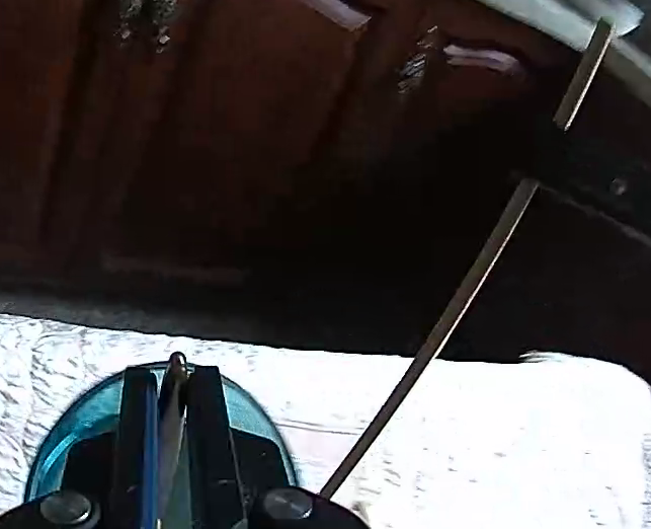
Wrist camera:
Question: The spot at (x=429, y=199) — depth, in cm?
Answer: 116.4 cm.

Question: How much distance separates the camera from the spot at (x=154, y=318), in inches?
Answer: Somewhere near 44.9 in.

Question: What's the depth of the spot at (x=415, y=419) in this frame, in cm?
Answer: Estimated at 45.5 cm.

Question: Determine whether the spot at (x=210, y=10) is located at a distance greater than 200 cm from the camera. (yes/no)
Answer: No

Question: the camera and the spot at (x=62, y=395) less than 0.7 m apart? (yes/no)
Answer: Yes

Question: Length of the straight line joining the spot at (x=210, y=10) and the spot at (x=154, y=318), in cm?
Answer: Just about 60.5 cm.

